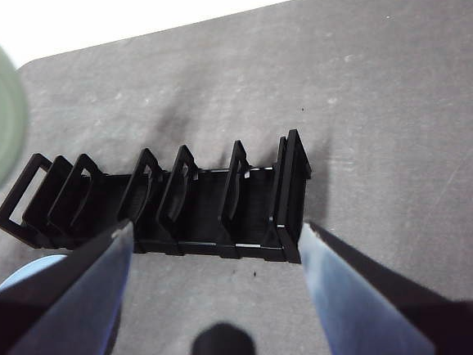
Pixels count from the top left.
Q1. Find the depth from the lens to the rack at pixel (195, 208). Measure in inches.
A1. 18 in

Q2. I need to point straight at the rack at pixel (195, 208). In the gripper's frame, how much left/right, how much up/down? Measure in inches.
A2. Left 1 in, then down 6 in

